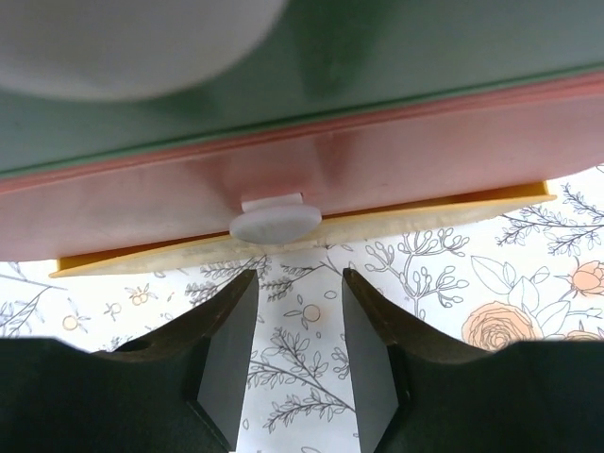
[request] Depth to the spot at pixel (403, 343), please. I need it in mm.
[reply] 77 millimetres
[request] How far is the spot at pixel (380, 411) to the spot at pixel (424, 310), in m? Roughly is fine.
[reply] 0.12 metres
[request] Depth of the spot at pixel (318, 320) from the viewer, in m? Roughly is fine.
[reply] 0.19 metres
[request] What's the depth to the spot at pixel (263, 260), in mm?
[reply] 200 millimetres
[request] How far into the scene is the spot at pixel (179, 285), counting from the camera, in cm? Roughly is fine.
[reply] 20 centimetres
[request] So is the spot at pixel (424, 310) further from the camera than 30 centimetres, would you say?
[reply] no
